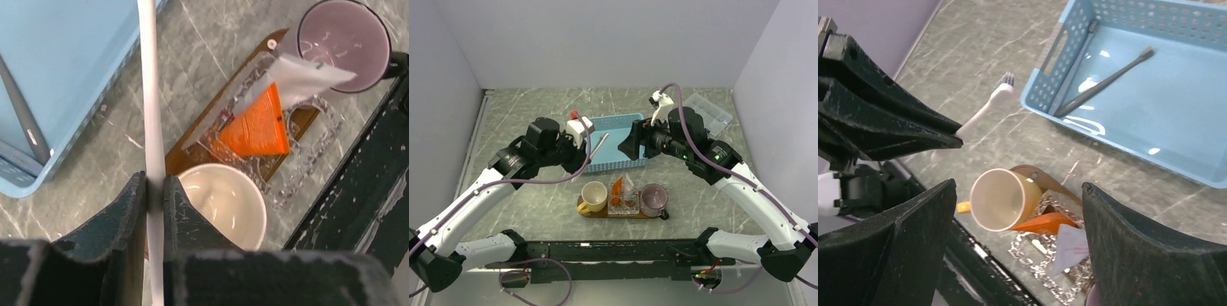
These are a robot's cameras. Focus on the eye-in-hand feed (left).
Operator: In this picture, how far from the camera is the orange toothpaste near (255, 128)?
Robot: 25.5 cm.
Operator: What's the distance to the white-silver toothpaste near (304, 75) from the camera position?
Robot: 23.4 cm.
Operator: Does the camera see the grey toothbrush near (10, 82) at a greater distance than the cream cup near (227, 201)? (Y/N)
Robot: Y.
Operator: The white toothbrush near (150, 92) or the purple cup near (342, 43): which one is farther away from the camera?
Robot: The purple cup.
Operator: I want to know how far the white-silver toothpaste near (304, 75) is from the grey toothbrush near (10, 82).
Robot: 29.5 cm.
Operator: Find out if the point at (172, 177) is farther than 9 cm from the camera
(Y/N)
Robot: Y.
